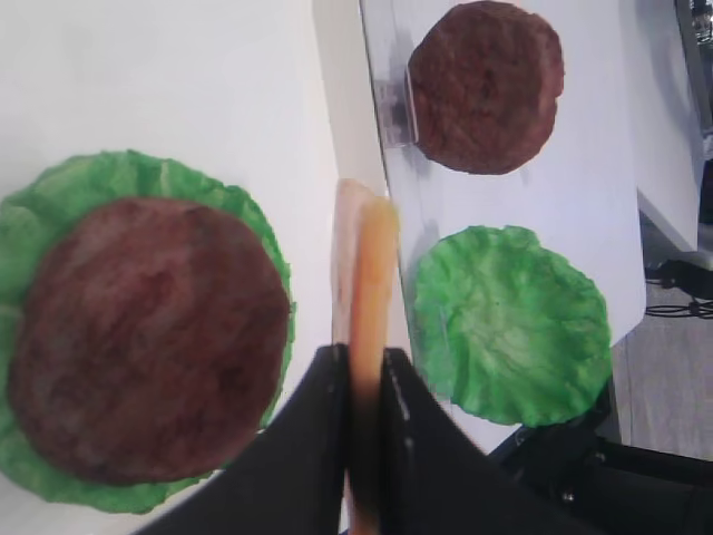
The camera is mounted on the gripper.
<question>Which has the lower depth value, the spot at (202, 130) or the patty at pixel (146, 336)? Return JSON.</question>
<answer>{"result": "patty at pixel (146, 336)"}</answer>
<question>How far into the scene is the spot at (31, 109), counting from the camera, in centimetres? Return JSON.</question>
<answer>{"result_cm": 18.7}</answer>
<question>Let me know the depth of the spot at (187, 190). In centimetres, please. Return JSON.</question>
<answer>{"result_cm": 19.9}</answer>
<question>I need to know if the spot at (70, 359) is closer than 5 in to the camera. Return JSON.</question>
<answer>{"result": false}</answer>
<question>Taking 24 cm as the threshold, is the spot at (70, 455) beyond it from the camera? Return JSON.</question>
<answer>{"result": false}</answer>
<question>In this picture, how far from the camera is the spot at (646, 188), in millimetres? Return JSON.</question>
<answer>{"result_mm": 835}</answer>
